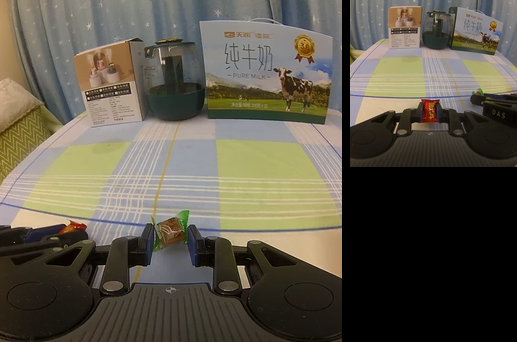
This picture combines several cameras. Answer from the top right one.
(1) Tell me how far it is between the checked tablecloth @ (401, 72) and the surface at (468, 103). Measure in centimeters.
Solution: 18.9 cm
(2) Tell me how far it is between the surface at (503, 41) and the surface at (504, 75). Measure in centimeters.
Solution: 44.0 cm
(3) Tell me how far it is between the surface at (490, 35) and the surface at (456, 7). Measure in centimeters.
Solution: 21.4 cm
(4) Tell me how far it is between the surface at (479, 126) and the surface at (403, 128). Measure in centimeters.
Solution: 5.8 cm
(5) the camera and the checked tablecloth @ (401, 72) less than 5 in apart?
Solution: no
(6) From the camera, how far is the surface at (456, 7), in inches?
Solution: 11.6 in
